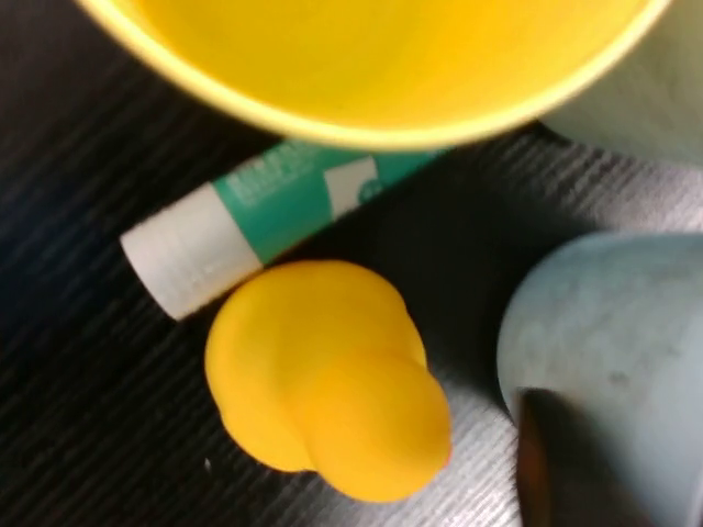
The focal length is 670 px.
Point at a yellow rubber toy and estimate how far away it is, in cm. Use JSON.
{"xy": [331, 379], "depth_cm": 12.0}
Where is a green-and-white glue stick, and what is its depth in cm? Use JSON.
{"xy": [276, 210], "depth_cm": 12.9}
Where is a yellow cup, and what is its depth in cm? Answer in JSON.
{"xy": [374, 66], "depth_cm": 13.9}
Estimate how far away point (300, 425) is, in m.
0.126
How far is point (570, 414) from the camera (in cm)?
10.2
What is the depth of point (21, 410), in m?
0.143
